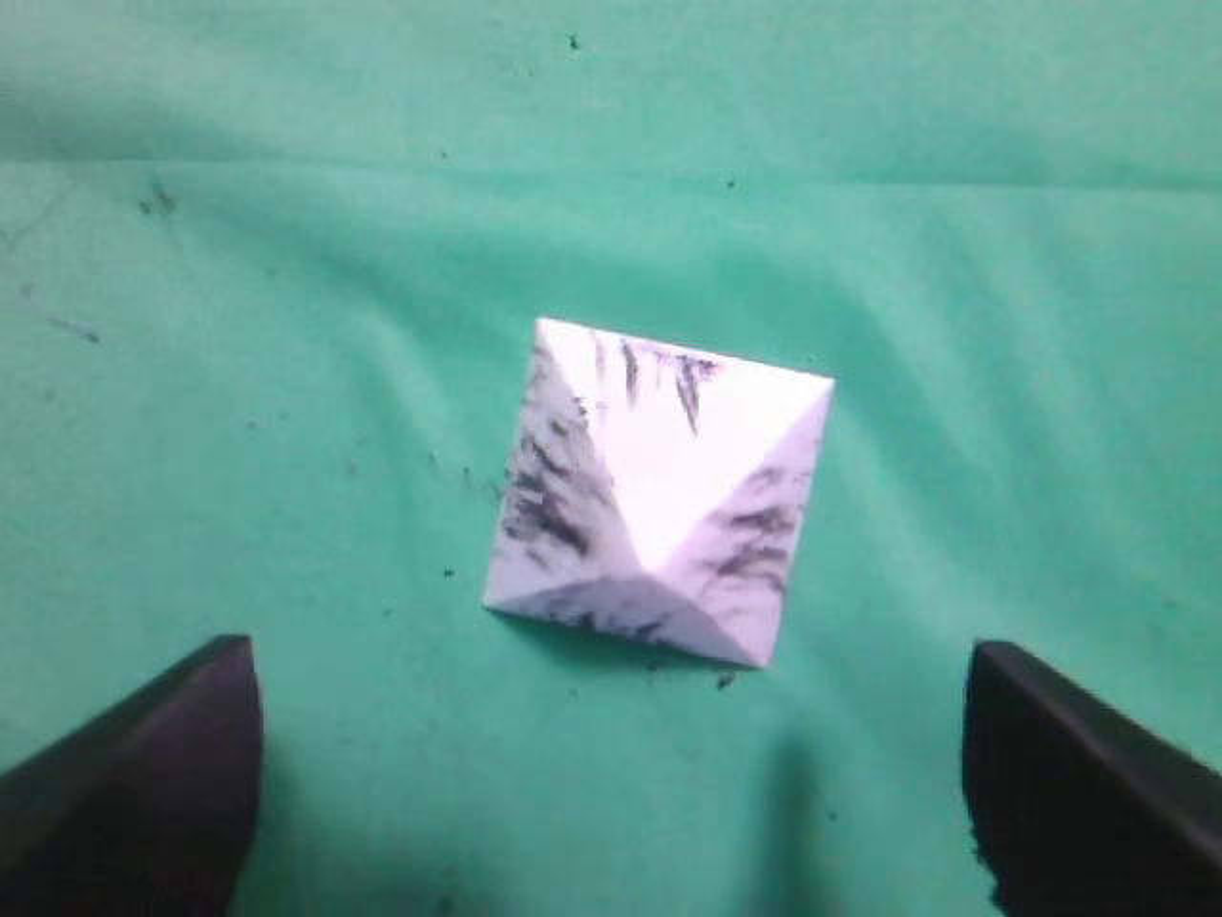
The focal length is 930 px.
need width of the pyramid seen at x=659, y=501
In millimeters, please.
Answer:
approximately 60 millimeters
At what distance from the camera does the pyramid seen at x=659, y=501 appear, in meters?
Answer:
approximately 0.188 meters
